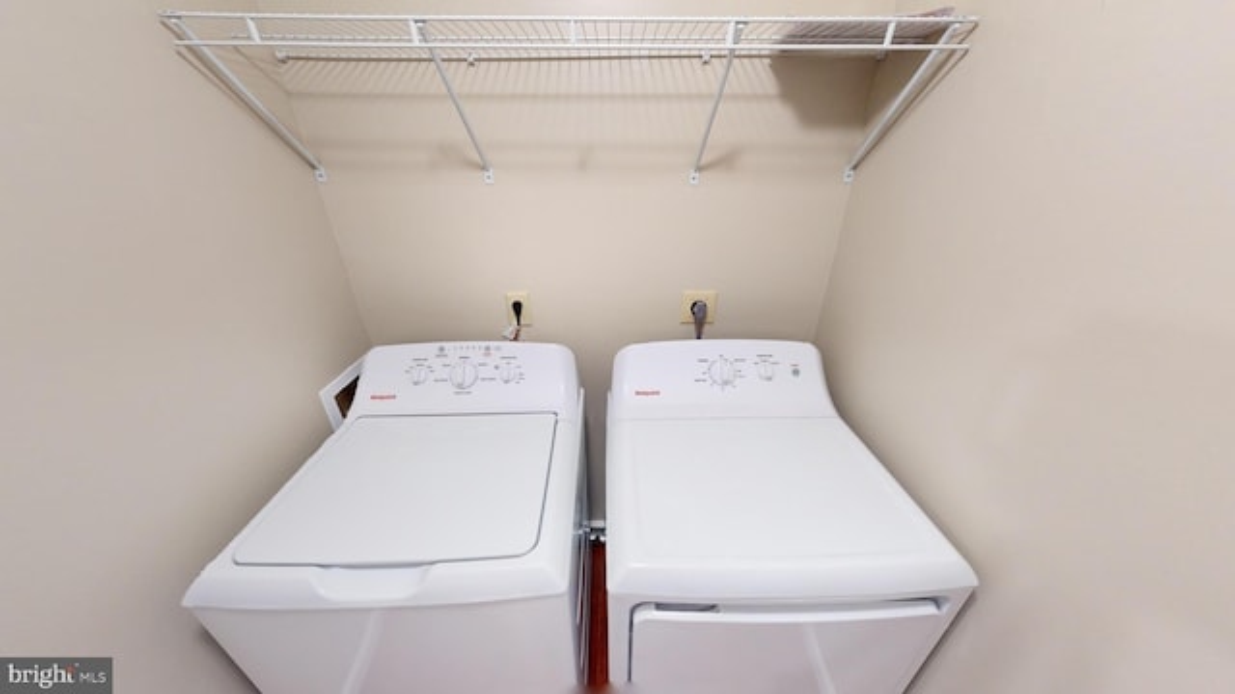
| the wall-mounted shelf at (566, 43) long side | 151.3 cm |
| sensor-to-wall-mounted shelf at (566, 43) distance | 87.1 cm |
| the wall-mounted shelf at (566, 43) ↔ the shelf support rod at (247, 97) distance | 62.5 cm |
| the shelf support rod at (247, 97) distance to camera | 93.0 cm |
